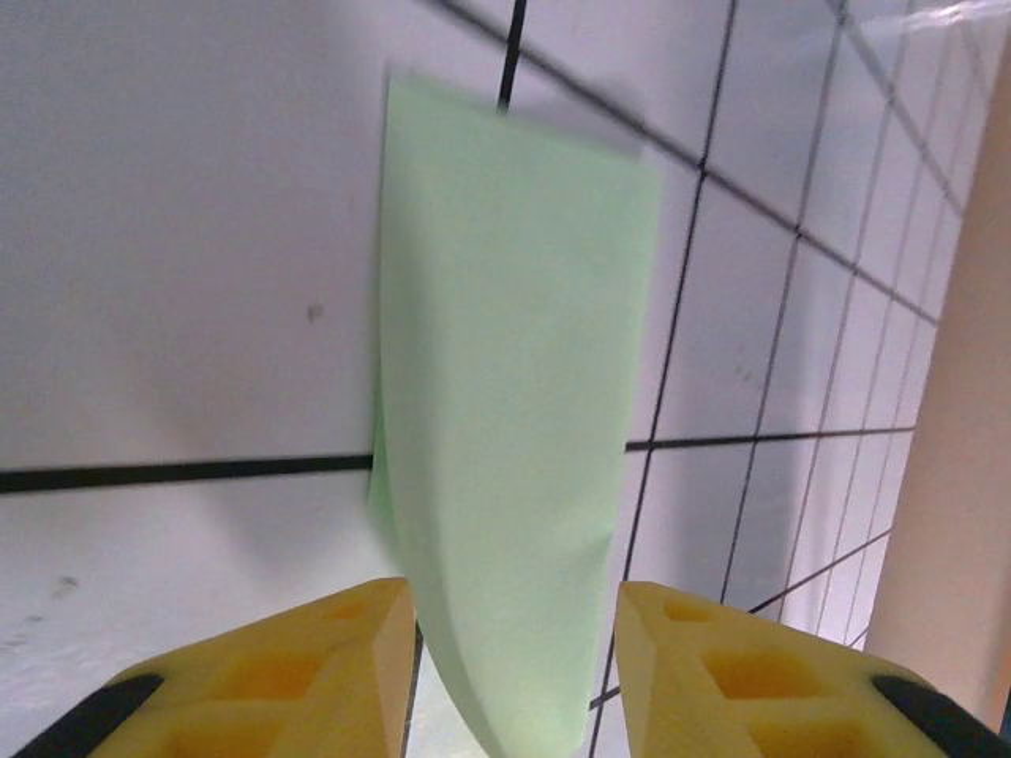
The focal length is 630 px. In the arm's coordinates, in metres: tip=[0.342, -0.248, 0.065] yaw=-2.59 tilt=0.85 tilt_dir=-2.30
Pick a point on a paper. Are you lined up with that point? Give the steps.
Paper: pixel (517, 229)
Going straight down, the gripper lands at: (312, 501)
Gap right in the image ~ 0.060 m
Gap up in the image ~ 0.054 m
Image right, in the arm's axes = (cos(yaw), sin(yaw)) = (cos(-2.59), sin(-2.59)) = (-0.852, -0.524)
Image up, in the arm's axes = (-sin(yaw), cos(yaw)) = (0.524, -0.852)
Move = gap right * image right + gap up * image up = 0.060 * (-0.852, -0.524) + 0.054 * (0.524, -0.852) = (-0.023, -0.077) m
Goal = tip + move = (0.342, -0.248) + (-0.023, -0.077) = (0.319, -0.325) m
Distance to move = sqrt((-0.023)**2 + (-0.077)**2) = 0.080 m
Lined up (within 0.02 m)? 0.080 >= 0.02, so no
